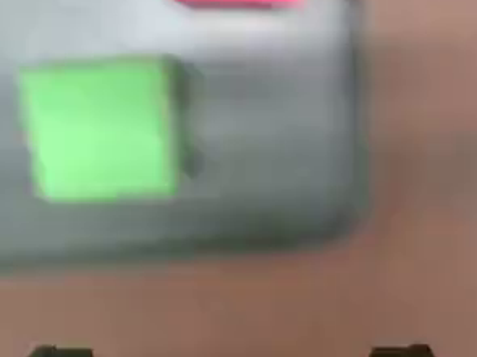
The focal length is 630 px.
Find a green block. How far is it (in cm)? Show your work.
Location: (101, 125)
Endpoints: (27, 138), (175, 124)
Apparent size = √((175 - 27)² + (138 - 124)²) = 149 px
True size ≈ 6.9 cm
Depth = focal length · true size / apparent size = 630 · 6.9 / 149 = 29.2 cm
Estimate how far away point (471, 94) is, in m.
0.359
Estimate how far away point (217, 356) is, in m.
0.387
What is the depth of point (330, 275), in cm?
38.0
